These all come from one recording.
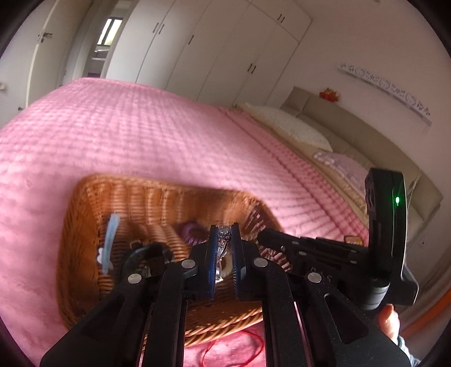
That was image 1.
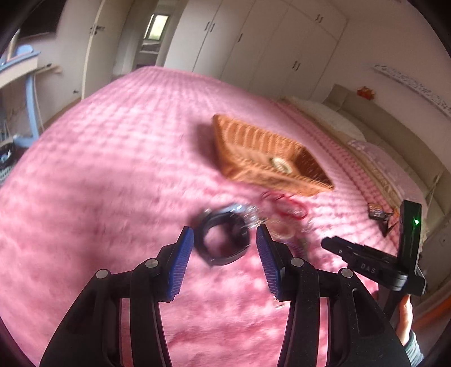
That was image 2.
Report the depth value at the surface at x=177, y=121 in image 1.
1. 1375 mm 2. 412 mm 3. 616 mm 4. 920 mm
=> 3
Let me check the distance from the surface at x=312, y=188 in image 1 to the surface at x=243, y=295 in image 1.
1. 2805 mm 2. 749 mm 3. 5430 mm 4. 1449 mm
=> 2
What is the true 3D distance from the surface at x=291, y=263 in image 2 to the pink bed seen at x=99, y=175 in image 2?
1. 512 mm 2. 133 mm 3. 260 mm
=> 3
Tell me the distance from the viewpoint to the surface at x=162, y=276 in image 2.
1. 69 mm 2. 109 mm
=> 1
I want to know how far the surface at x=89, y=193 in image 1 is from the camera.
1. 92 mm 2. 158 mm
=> 2
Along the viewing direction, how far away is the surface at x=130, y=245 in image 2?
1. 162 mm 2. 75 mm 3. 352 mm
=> 1
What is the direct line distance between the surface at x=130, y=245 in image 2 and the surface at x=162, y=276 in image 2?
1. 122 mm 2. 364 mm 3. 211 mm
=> 1
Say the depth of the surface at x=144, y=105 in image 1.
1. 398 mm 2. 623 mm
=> 2
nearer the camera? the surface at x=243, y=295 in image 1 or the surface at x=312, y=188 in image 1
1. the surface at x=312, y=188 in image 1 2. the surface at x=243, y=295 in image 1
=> 2
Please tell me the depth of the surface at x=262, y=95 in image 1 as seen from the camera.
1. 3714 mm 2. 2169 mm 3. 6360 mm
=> 2
